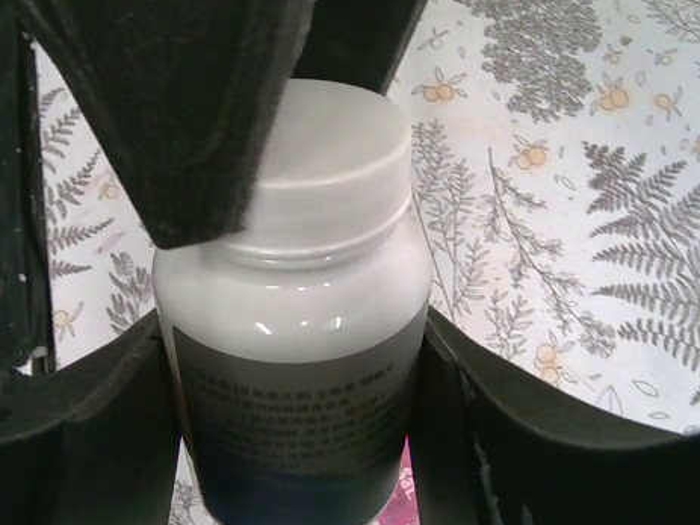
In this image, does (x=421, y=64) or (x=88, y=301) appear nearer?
(x=88, y=301)

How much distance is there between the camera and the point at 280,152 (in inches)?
3.31

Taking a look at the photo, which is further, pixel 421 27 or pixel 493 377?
pixel 421 27

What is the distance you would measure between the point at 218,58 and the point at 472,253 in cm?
26.4

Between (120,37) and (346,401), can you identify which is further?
(346,401)

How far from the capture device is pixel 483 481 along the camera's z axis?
8.4 cm

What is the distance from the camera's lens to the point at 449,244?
12.40 inches

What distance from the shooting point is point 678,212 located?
0.32 m

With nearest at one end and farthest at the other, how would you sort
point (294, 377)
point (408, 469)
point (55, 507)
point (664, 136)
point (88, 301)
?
point (55, 507) → point (294, 377) → point (408, 469) → point (88, 301) → point (664, 136)

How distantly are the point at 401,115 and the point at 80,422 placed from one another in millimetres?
64

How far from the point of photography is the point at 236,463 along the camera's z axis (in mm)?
108

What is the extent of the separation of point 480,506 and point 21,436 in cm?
6.0

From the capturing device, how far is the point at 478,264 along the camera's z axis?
31.3cm

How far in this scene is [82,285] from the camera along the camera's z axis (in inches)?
11.98

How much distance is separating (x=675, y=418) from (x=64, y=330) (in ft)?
1.00

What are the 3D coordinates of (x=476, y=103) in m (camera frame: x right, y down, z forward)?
(0.070, -0.089, 0.333)

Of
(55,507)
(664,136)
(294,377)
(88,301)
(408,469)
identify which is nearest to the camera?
(55,507)

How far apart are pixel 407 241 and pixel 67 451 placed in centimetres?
5.9

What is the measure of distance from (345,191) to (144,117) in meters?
0.03

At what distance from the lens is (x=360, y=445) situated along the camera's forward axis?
0.11 meters

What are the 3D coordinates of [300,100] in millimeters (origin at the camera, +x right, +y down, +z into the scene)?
(-8, -27, 97)

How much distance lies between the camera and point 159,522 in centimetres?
11.4

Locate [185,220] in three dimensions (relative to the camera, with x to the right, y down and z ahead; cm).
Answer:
(-2.2, -0.6, 7.6)
